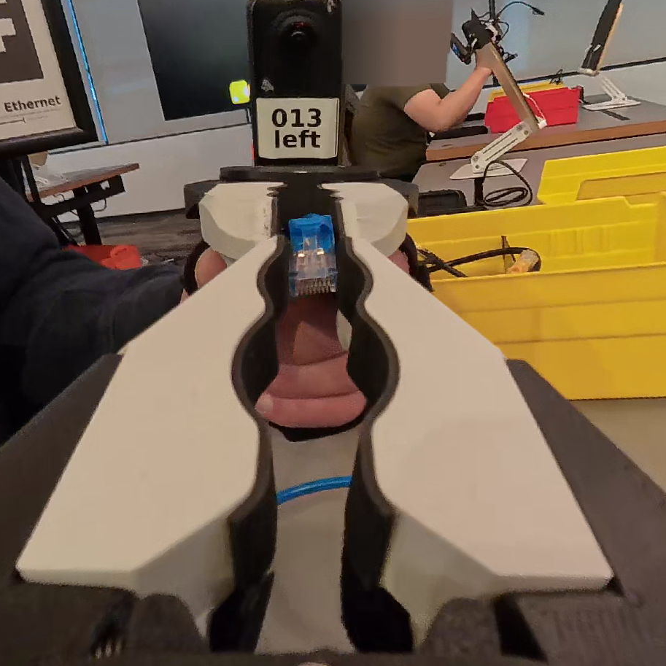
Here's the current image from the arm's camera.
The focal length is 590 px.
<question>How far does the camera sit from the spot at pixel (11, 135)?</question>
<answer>75.3 cm</answer>
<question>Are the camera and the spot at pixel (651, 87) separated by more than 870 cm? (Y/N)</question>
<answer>N</answer>
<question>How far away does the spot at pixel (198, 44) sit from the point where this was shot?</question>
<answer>364.8 cm</answer>
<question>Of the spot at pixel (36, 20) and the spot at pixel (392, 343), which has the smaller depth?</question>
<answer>The spot at pixel (392, 343)</answer>
